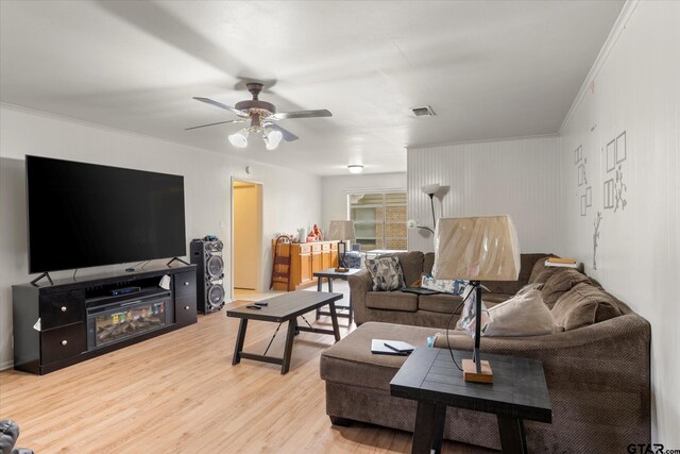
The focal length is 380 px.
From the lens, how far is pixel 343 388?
2.36 meters

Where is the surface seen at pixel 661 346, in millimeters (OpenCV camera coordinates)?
(1412, 523, 1674)

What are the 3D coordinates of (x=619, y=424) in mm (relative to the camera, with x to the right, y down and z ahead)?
(1336, 943, 1817)

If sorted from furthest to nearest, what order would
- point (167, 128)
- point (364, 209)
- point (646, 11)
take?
point (364, 209), point (167, 128), point (646, 11)

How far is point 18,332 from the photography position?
11.3 ft

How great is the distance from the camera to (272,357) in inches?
135

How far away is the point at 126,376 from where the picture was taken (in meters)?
3.23

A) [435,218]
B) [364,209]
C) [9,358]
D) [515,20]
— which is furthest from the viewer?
[364,209]

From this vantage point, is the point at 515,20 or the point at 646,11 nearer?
the point at 646,11

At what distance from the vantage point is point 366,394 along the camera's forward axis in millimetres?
2301

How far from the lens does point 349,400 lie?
2348 mm

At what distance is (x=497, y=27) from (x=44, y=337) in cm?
421

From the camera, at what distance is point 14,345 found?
11.4 ft

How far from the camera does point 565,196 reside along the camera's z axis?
4.48 metres

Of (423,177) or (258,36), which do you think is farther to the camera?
(423,177)

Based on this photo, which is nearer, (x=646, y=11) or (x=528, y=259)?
(x=646, y=11)

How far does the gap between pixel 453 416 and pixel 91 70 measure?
131 inches

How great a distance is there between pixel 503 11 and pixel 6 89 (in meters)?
3.74

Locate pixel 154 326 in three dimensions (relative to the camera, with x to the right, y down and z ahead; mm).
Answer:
(-2128, 1146, 4371)

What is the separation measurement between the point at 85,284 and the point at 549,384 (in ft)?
12.9

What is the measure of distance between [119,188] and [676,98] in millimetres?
4575

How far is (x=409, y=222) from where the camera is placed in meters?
5.70

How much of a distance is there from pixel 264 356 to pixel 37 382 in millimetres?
1845
